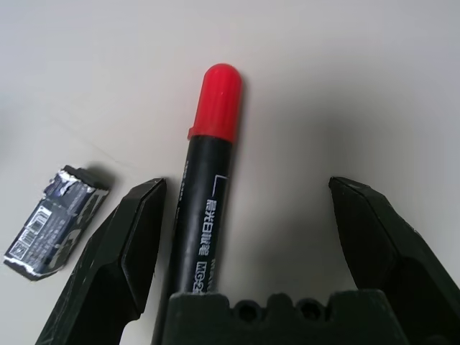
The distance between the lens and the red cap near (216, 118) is 11cm.
